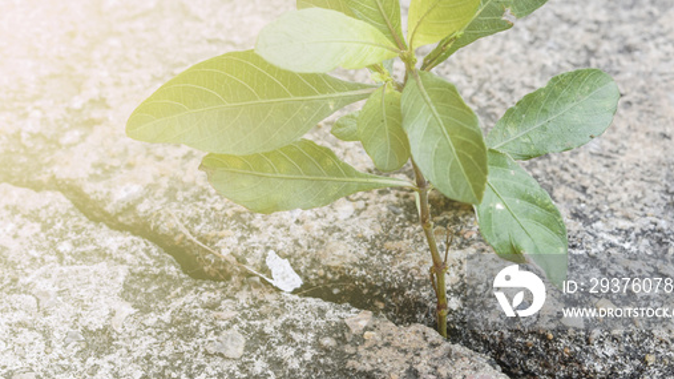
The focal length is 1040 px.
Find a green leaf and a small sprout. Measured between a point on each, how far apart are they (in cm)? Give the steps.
Green leaf: pixel (239, 107), depth ≈ 31.9 cm
Small sprout: pixel (410, 107), depth ≈ 30.5 cm
Gap across the image ≈ 5.0 cm
Depth gap = 31.9 − 30.5 = 1.4 cm
Straight-line distance = √(gap across the image² + depth gap²) = √(5.0² + 1.4²) = 5.2 cm
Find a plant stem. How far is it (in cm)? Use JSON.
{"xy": [434, 250], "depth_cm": 33.5}
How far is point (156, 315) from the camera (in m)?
0.365
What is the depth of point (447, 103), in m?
0.298
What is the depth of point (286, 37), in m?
0.285
